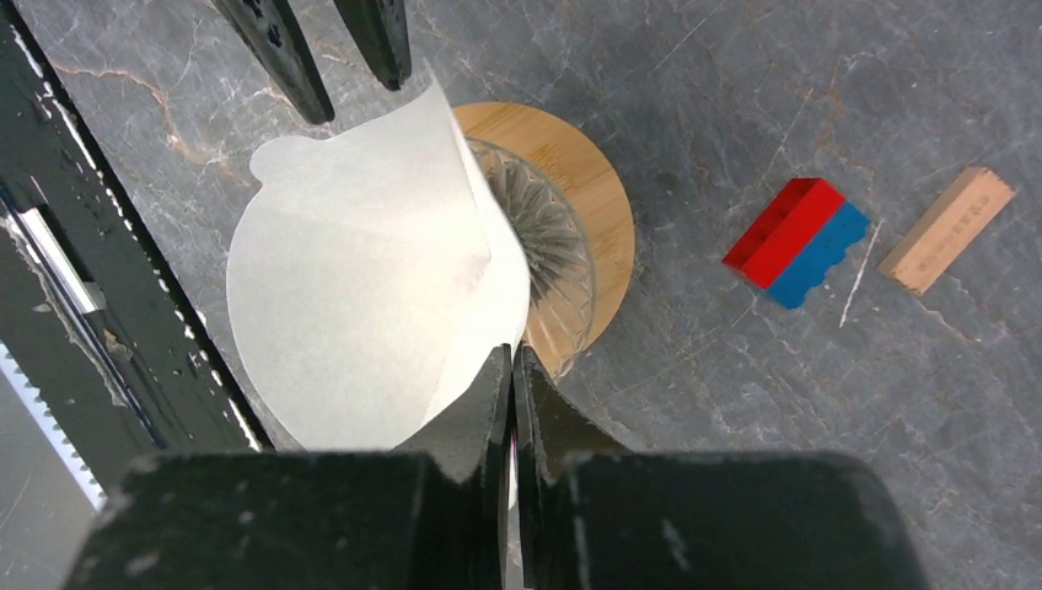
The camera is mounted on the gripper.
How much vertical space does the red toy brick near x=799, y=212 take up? Its top is 1.3 inches up.
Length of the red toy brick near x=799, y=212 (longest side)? That's around 2.6 inches.
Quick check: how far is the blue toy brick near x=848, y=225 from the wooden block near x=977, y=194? I'd say 3.3 inches.
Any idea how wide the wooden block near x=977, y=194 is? roughly 1.1 inches
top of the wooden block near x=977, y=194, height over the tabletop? It reaches 0.6 inches.
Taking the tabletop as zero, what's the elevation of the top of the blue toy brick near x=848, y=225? It reaches 1.3 inches.
